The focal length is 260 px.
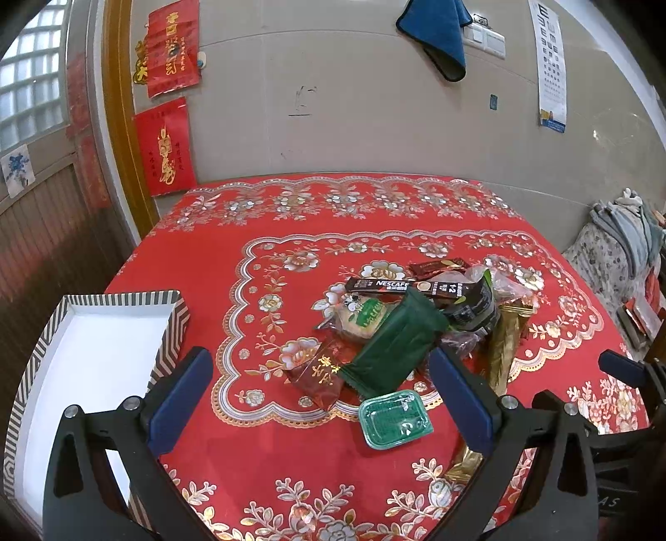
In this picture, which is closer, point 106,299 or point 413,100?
point 106,299

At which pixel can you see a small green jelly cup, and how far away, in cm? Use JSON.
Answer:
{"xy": [393, 418], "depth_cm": 16.6}

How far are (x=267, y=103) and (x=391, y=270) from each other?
0.511m

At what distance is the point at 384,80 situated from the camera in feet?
1.627

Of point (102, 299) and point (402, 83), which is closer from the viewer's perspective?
point (102, 299)

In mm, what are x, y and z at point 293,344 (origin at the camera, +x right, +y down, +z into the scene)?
(-26, 69, 243)

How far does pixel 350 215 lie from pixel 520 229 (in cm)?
38.1

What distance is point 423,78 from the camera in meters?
0.485

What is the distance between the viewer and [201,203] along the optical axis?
514mm

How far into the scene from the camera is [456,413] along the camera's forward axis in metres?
0.077

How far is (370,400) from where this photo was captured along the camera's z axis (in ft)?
0.585

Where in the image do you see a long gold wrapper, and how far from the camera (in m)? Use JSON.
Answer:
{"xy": [505, 345], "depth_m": 0.178}

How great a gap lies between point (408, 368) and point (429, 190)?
1.627 feet

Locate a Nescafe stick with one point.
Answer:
(406, 285)

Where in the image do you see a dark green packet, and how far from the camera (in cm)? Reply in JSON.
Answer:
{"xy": [393, 349], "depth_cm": 19.0}

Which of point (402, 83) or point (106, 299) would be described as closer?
point (106, 299)

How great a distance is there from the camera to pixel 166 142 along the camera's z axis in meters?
0.537

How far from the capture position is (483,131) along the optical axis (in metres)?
0.564

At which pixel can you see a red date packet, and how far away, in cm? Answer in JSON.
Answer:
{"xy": [322, 374], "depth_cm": 19.0}

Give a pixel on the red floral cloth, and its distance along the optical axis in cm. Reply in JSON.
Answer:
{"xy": [233, 266], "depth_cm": 33.9}

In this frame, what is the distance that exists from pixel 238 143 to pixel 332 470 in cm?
68.6

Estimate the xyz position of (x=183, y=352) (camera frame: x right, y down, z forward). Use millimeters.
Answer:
(-141, 82, 230)

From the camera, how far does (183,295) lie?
0.294 meters
